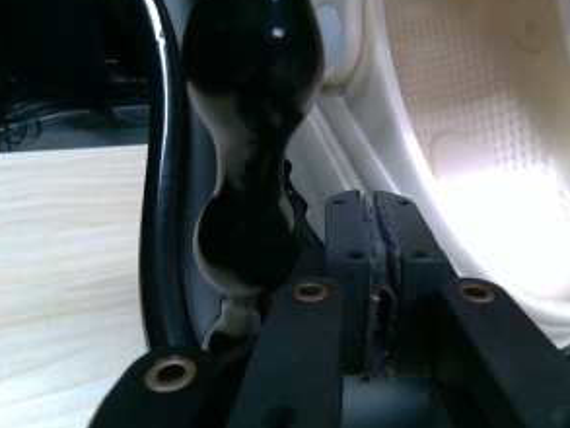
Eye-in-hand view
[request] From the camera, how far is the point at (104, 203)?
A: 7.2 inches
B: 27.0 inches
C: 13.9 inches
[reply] C
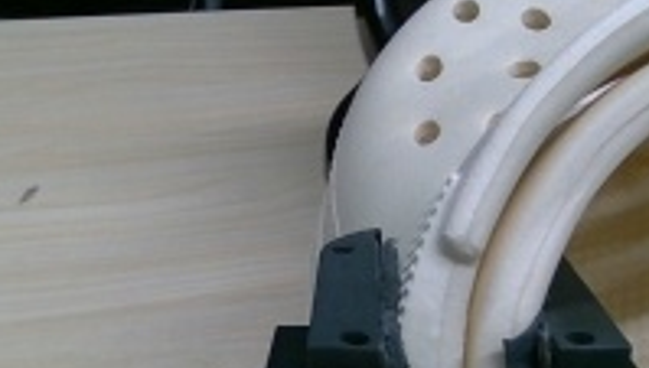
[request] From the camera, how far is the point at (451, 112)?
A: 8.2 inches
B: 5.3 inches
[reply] B
